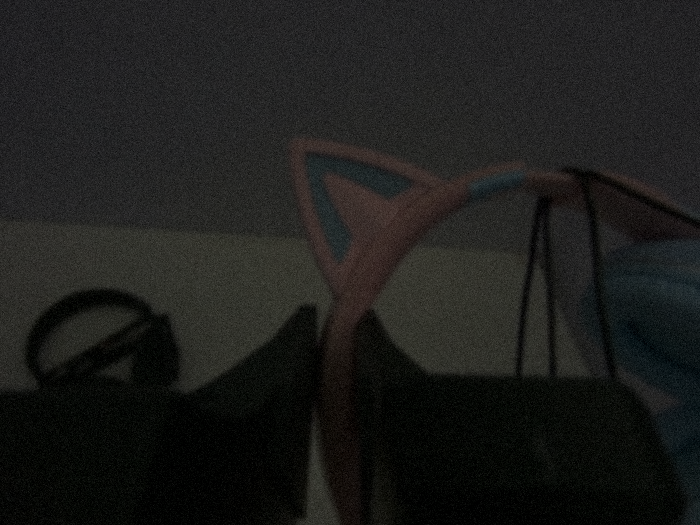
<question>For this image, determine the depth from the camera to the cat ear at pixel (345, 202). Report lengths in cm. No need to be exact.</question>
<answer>Approx. 14cm.</answer>
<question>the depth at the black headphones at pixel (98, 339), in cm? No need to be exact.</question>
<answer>Approx. 58cm.</answer>
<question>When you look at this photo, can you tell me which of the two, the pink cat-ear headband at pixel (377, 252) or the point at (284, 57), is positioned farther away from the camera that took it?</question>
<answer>The point at (284, 57).</answer>
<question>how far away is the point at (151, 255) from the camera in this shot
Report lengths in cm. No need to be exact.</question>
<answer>Approx. 69cm.</answer>
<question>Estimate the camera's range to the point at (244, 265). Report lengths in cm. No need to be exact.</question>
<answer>Approx. 73cm.</answer>
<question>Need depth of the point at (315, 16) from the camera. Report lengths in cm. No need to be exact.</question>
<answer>Approx. 48cm.</answer>
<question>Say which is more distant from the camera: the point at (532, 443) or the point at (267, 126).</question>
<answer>The point at (267, 126).</answer>
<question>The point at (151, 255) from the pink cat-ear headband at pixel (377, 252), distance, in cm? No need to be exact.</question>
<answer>Approx. 65cm.</answer>
